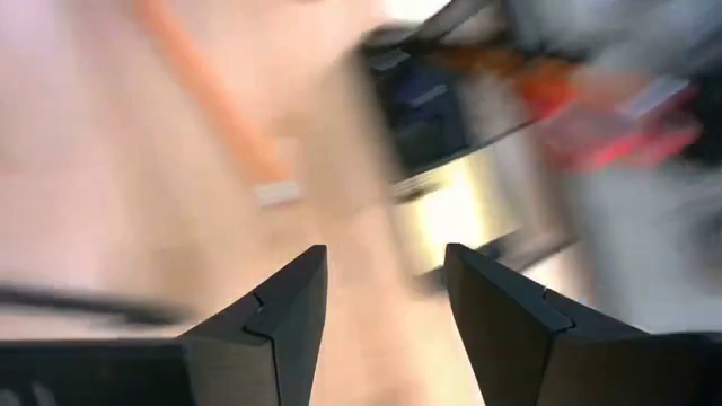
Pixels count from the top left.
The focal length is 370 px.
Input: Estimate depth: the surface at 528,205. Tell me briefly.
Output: From the viewpoint of this photo, the surface at 528,205 is 36cm away.
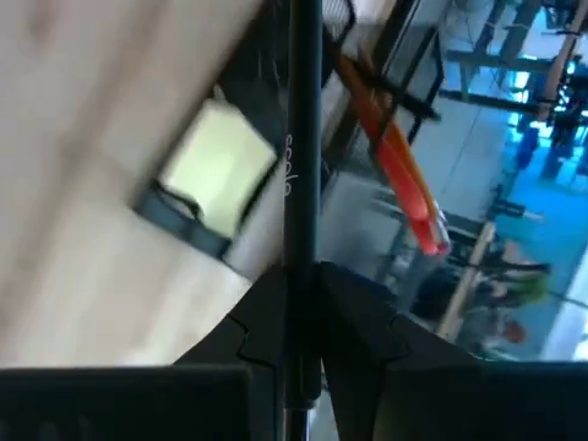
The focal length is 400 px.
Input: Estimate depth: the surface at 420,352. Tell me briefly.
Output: From the viewpoint of this photo, the surface at 420,352 is 6cm away.
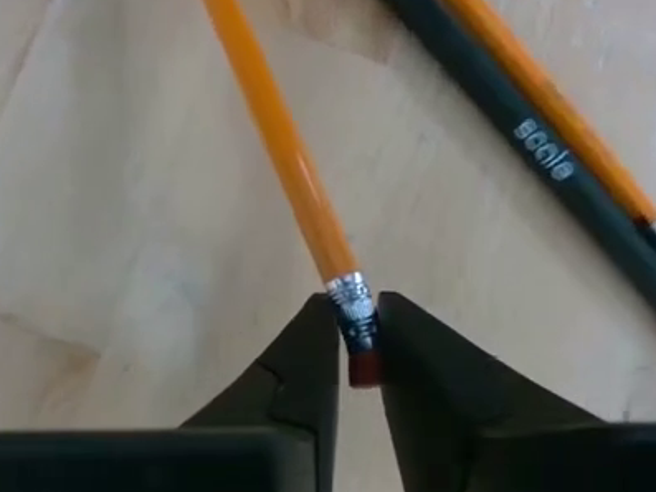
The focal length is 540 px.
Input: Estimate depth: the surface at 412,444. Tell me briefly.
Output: From the viewpoint of this photo, the surface at 412,444 is 8cm away.
